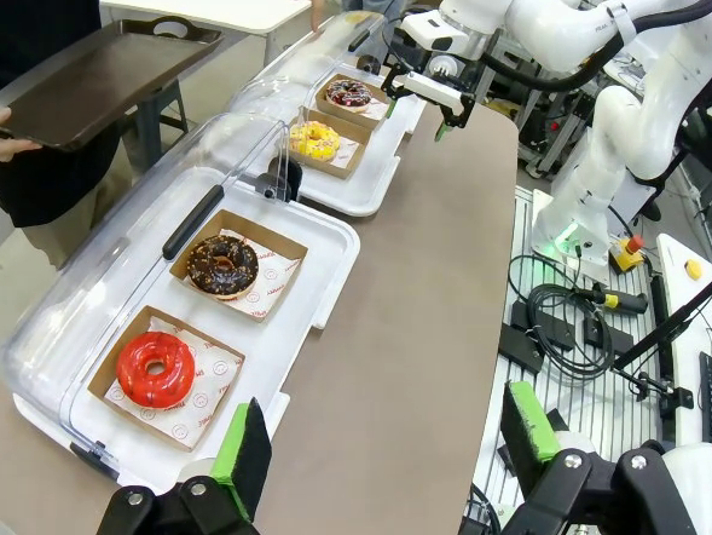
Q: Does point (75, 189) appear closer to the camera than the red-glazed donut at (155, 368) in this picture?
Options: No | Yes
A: No
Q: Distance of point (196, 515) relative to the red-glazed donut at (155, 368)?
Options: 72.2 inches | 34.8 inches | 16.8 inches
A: 16.8 inches
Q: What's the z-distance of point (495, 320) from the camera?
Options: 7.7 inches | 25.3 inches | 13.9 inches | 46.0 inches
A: 25.3 inches
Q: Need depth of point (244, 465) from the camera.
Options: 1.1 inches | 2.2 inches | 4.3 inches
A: 4.3 inches
